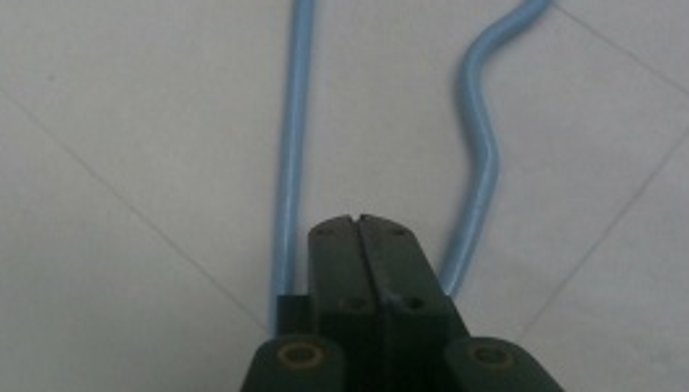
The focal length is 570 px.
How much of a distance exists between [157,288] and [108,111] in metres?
0.042

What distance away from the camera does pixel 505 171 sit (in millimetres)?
119

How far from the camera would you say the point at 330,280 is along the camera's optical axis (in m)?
0.078

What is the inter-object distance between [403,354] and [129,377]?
6.5 cm

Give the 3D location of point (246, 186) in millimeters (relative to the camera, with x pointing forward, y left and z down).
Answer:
(119, 21, -2)

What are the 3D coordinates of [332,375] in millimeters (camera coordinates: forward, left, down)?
(63, 1, 20)

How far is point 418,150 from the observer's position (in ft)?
0.395

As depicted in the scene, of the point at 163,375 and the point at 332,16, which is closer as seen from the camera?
the point at 163,375

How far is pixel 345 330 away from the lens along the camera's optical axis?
71 millimetres

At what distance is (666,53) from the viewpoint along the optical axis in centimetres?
12.6

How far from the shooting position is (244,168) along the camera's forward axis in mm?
120

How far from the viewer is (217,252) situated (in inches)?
4.52

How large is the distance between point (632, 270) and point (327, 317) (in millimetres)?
72

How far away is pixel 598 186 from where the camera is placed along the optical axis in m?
0.118

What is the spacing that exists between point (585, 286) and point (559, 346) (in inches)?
0.51

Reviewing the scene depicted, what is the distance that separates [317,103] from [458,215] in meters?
0.038

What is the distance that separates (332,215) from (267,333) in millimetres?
27

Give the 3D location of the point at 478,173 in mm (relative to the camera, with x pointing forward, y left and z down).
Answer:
(118, -27, -4)

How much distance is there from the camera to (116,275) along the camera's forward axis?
114 millimetres
